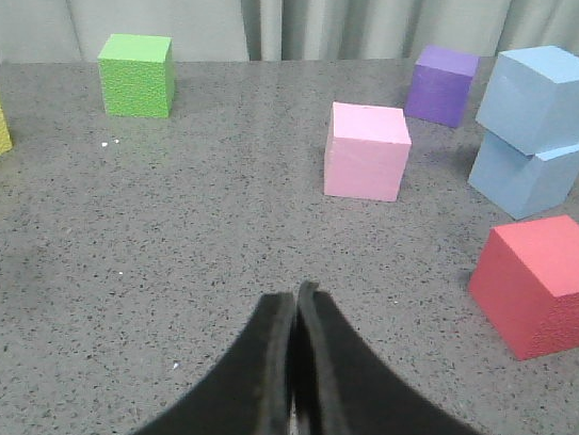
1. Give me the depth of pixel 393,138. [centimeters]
41.6 cm
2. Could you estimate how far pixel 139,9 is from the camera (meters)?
0.595 m
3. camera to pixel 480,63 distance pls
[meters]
0.708 m
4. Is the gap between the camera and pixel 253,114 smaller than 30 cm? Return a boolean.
false
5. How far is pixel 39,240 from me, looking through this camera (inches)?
15.0 in
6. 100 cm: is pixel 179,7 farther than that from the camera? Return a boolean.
false
